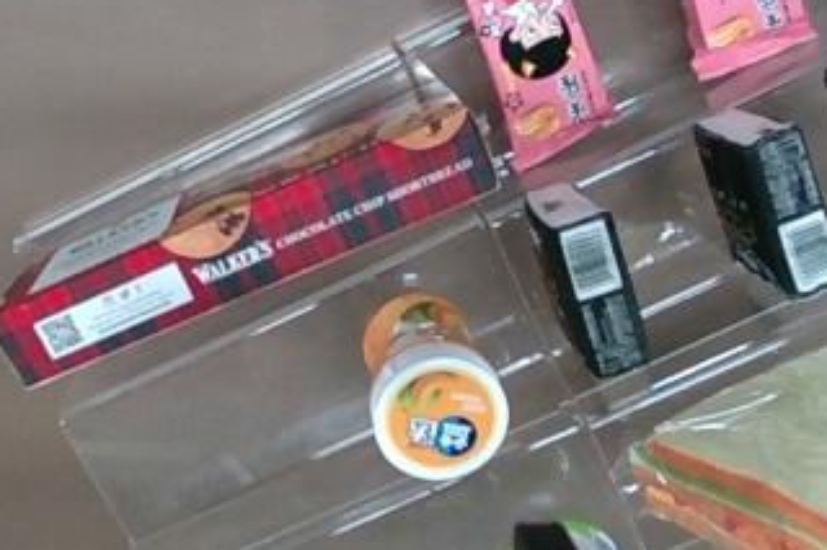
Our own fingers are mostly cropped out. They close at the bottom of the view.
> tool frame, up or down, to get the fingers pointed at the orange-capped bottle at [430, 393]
It's down.
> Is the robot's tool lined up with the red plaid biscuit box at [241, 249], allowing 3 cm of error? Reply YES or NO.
YES.
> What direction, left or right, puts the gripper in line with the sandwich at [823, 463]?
It's right for the sandwich at [823, 463].
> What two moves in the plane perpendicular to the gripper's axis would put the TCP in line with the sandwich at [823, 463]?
It's 19.8 cm right and 6.9 cm down in the gripper's frame.
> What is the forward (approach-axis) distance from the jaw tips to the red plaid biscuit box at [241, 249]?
29.4 cm more.
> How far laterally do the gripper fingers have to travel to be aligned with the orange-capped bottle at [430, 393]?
Looks like 6.3 cm right.
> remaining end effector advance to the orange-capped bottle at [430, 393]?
The orange-capped bottle at [430, 393] is 23.8 cm ahead.
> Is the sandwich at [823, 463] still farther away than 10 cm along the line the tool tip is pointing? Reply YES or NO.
YES.
